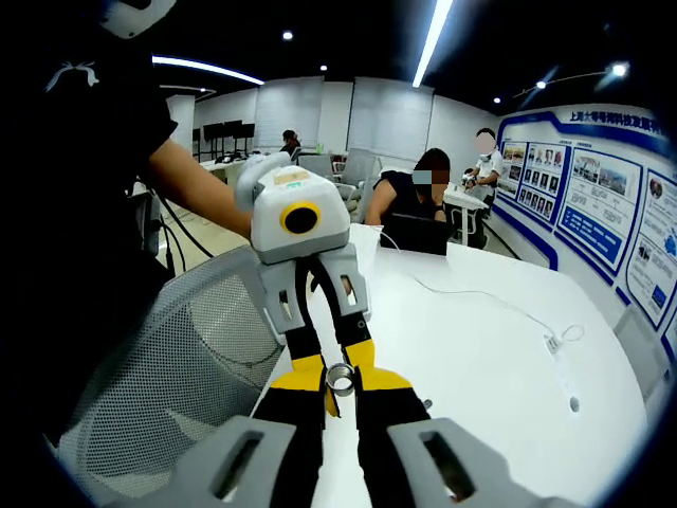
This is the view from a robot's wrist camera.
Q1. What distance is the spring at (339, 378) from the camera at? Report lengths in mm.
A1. 112 millimeters

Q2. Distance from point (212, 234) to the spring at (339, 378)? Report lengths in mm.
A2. 2814 millimeters

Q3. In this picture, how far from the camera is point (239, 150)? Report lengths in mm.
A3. 4539 millimeters

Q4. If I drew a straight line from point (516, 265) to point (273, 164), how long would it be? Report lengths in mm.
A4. 936 millimeters

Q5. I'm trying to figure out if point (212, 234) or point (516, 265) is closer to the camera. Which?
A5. point (516, 265)

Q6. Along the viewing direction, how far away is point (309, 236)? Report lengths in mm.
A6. 166 millimeters

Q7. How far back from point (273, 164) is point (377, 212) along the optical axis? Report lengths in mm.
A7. 895 millimeters

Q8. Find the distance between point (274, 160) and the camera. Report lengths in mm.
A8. 161 millimeters

